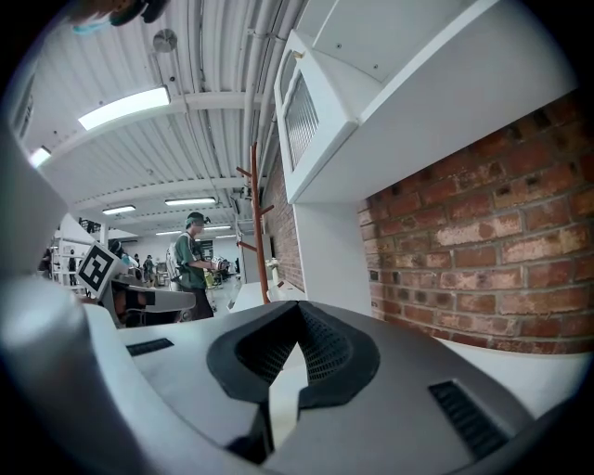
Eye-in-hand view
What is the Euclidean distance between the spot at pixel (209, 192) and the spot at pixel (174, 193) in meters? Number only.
0.91
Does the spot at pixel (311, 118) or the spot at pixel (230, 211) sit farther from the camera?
spot at pixel (230, 211)
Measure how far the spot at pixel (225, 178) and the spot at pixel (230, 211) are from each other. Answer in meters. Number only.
1.25
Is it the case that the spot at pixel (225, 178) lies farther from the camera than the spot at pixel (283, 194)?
yes
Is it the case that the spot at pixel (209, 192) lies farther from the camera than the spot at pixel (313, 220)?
yes
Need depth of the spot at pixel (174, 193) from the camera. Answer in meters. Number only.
2.72
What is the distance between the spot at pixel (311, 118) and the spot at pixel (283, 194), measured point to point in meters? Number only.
1.44
